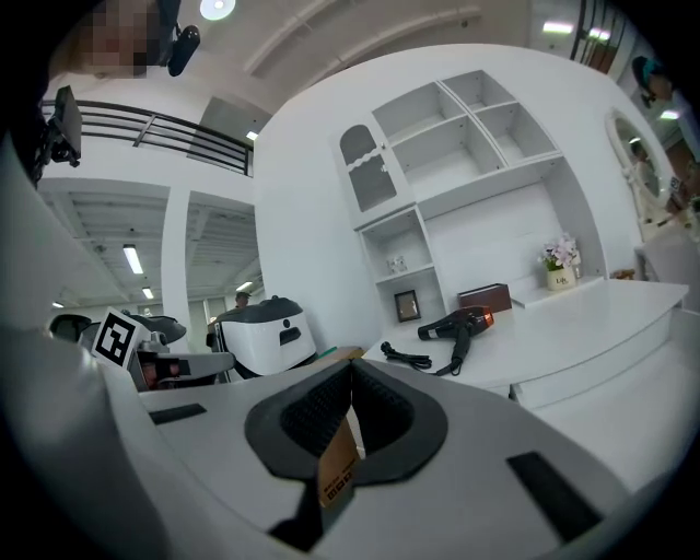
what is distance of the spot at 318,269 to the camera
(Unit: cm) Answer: 122.1 cm
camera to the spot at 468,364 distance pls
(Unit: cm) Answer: 30.2 cm
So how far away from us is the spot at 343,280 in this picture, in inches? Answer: 43.3 in
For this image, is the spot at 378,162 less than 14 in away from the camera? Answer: nope
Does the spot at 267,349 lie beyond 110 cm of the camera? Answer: nope
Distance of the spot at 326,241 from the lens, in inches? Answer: 46.2 in
